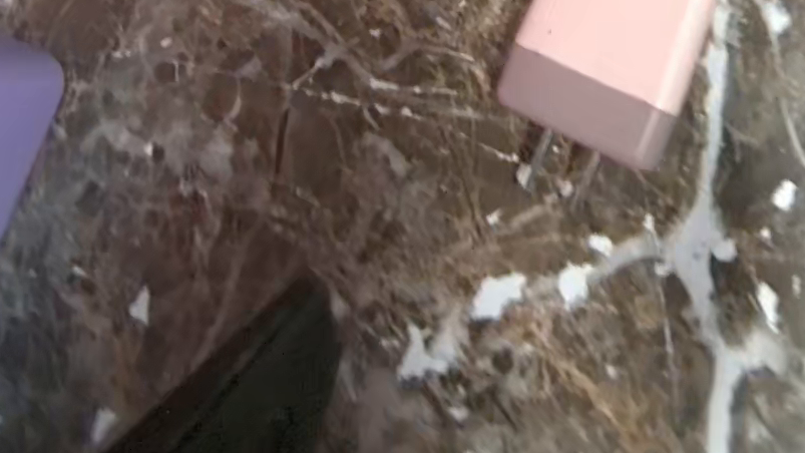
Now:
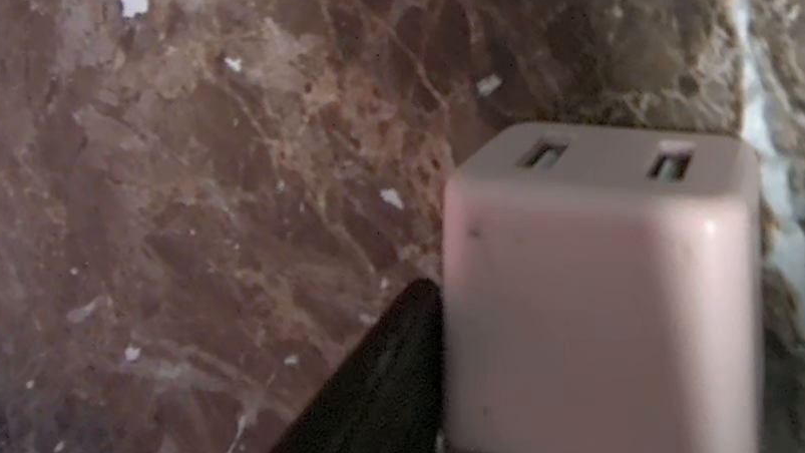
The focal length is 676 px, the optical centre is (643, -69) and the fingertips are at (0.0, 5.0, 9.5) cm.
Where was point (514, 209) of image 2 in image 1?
out of view
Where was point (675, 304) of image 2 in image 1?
[675, 9]
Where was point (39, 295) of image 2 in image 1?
out of view
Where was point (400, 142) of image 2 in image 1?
out of view
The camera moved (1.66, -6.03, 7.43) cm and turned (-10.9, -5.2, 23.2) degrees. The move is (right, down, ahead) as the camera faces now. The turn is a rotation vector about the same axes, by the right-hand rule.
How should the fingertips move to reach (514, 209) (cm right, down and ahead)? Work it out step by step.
Same point in image 1: out of view, so can't triangulate
Depth by eye ≈ 8.3 cm
Right of the camera ≈ -1.6 cm
Down from the camera ≈ 3.2 cm
Offset = (right, down, depth) - fingertips = (-1.6, 3.2, 8.3) - (0.0, 5.0, 9.5) = (-1.6, -1.8, -1.2) cm
If I closed now, would that point be between the fingertips? no
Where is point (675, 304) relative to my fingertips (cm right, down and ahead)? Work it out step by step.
Same point in image 1: (675, 9)
Lens distortion: small
With the camera's turn undone = (675, 9) rotated by (10.9, 5.2, -23.2) degrees = (738, -148)
Disparity in y = -148 - 304 = -452 px
Pixels from centre = -148 - (-69) = -79 px
Depth = (focal length × move down - pixels from centre × move ahead) / disparity = (676 × (-6.03) - (-79) × 7.43) / (-452) = (-4076.28 - (-586.97)) / (-452) = -3489.31 / (-452) = 7.7 cm
Right of the camera ≈ 0.4 cm
Down from the camera ≈ 4.0 cm
Offset = (right, down, depth) - fingertips = (0.4, 4.0, 7.7) - (0.0, 5.0, 9.5) = (0.4, -1.0, -1.8) cm
If I closed now, would that point be between the fingertips? maybe
